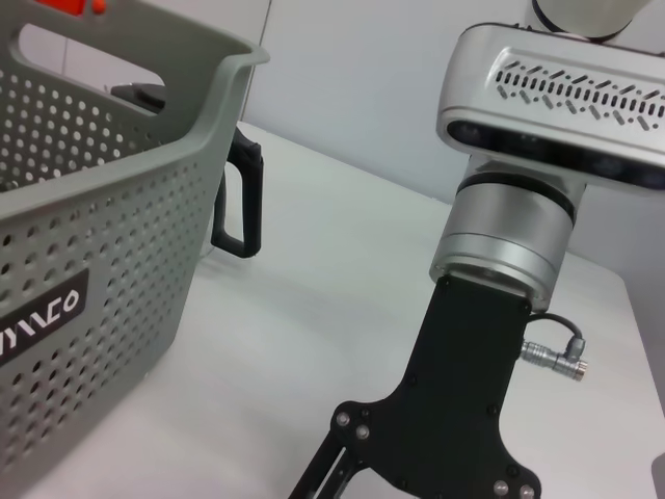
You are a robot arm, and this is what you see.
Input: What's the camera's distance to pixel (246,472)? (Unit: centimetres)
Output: 33.5 cm
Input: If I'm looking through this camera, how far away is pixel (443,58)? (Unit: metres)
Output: 0.839 m
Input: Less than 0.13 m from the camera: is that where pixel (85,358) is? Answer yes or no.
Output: no
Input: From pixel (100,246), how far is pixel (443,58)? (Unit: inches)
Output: 27.0 in
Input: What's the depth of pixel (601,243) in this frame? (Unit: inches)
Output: 33.3 in
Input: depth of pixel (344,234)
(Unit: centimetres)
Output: 67.3 cm
